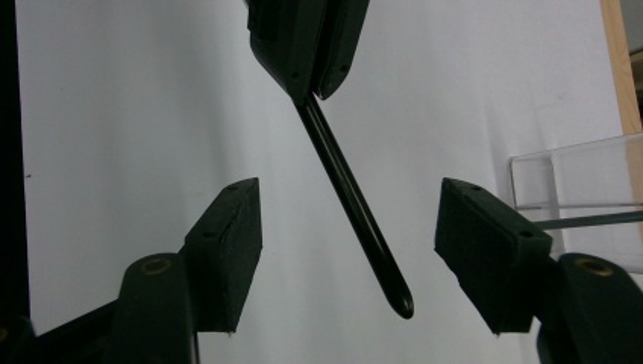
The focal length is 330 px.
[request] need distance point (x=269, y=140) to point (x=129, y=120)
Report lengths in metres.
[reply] About 0.073 metres apart.
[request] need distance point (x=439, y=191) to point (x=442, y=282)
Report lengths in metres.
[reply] About 0.065 metres apart.
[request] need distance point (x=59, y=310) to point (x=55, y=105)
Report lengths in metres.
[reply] About 0.094 metres apart.
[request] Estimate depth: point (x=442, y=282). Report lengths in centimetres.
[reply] I'd estimate 23.3 centimetres.
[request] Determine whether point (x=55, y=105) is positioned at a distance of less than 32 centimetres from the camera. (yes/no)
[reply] Yes.
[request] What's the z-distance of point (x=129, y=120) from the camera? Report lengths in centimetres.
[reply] Somewhere near 16.6 centimetres.
